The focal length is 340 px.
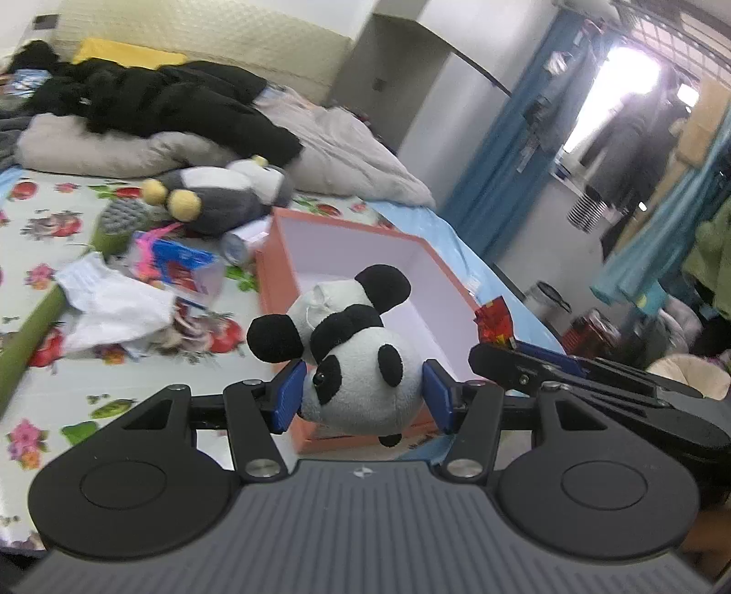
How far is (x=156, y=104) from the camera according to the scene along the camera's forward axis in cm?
61.2

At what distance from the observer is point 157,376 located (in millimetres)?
339

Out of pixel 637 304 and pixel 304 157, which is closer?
pixel 304 157

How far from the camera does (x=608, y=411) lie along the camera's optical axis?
99mm

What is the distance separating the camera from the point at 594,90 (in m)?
1.41

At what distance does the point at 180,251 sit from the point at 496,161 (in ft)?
8.21

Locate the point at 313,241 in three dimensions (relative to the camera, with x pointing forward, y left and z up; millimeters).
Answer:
(581, 88, 81)

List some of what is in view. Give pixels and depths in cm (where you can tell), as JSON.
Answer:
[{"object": "green plush", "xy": [114, 223], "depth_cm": 42.3}, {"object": "open orange box", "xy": [319, 238], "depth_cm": 58.2}, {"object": "black-and-white panda plush", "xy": [351, 361], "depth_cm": 13.5}, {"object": "flowered bed sheet", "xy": [41, 227]}, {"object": "blue-pink pack", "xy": [173, 260], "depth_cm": 44.3}, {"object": "grey penguin plush", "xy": [219, 197], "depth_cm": 51.0}]

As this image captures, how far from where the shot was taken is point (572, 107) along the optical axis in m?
1.26

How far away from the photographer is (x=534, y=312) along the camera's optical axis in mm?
2134

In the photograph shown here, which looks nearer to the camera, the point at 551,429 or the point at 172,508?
the point at 172,508

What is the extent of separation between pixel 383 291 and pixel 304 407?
8.7cm

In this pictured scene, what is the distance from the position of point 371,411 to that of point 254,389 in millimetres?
49

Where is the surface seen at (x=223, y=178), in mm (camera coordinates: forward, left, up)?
(540, 247, 190)

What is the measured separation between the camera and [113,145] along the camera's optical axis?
569 mm

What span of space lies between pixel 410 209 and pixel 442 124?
1.32 meters

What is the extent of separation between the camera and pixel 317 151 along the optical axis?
0.89 metres
